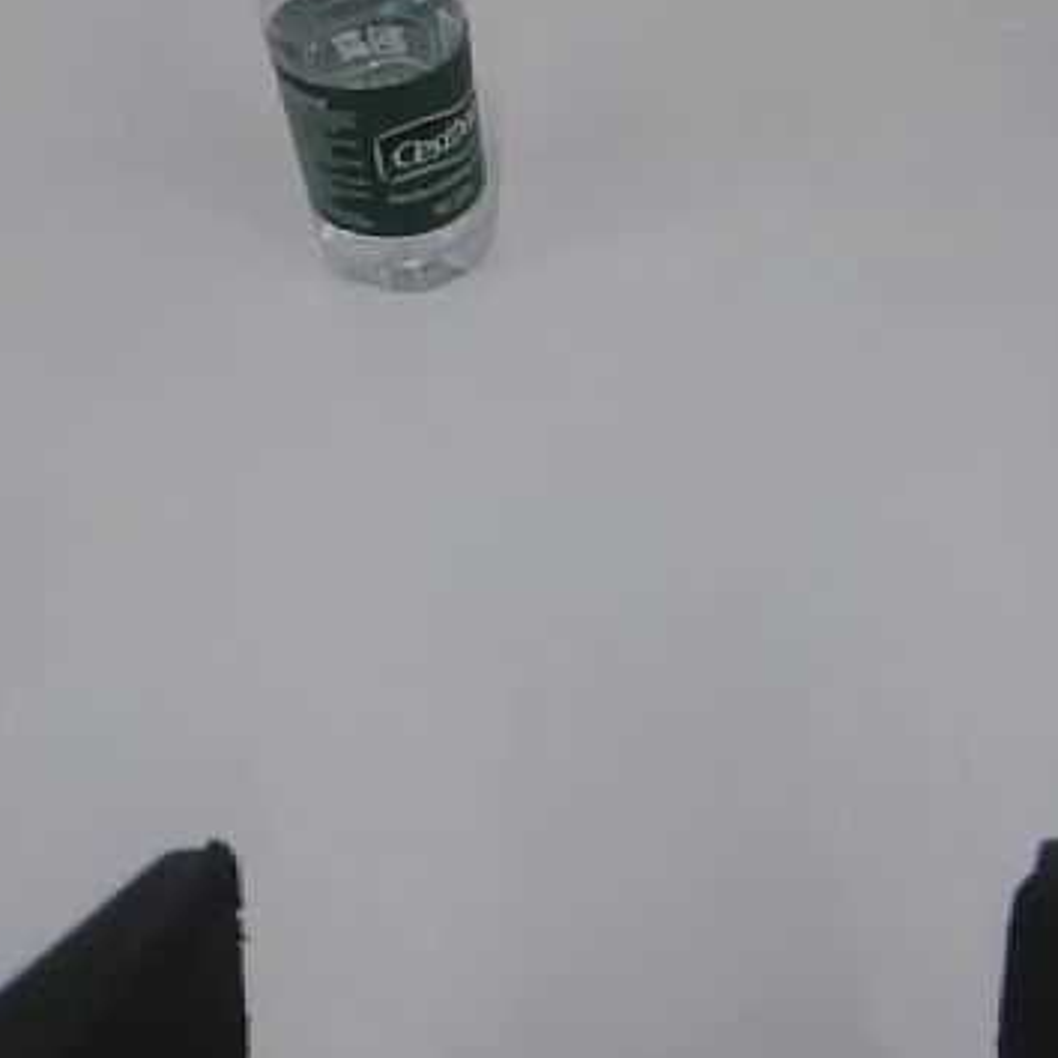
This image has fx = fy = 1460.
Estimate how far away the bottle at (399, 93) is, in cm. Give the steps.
Real span ≈ 5.7 cm
Edges: (285, 117), (472, 78)
Apparent span = √((472 - 285)² + (117 - 78)²) = 191 px
Depth = focal length · real span / apparent span = 1460 · 5.7 / 191 = 43.6 cm
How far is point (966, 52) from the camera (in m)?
0.53
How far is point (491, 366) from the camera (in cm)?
45.6
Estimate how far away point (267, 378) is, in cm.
45.9
